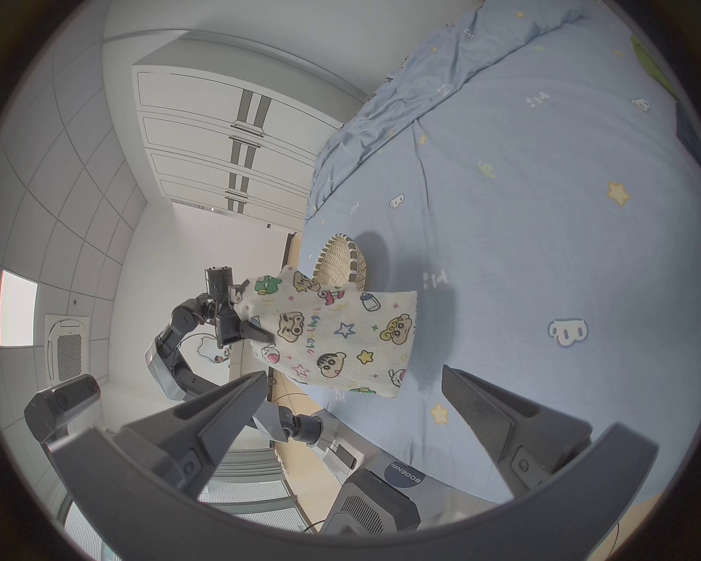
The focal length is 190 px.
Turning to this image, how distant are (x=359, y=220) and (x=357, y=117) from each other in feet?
1.893

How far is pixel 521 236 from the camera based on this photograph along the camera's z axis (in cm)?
21.4

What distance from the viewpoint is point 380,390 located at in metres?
0.273

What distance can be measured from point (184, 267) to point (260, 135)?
274.7 cm

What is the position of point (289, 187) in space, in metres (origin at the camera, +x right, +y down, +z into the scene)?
(-0.549, -0.848, 1.576)

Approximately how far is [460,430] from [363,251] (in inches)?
18.92

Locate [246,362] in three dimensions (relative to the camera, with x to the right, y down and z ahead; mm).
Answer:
(-1602, 1266, 2588)

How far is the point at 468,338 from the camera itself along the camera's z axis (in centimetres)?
25.9

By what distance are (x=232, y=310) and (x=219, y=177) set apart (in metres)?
1.767

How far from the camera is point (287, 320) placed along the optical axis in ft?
0.876

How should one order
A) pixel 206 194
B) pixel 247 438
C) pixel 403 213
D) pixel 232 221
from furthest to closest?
pixel 232 221
pixel 247 438
pixel 206 194
pixel 403 213

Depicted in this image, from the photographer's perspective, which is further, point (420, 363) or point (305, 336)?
point (420, 363)

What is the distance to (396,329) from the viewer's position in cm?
26.8

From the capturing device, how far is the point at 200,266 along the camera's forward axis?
8.826 ft

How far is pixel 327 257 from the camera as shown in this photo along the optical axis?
640mm

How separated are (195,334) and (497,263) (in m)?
3.610

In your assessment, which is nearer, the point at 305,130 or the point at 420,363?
the point at 420,363

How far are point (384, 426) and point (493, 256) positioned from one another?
1.296 feet

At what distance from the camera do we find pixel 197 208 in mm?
2719

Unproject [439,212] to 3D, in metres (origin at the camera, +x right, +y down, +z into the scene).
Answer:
(0.184, -0.141, 0.352)

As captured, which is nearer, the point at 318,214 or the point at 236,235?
the point at 318,214

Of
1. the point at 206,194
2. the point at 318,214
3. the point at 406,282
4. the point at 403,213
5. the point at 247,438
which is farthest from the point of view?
the point at 247,438

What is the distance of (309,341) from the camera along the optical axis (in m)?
0.263
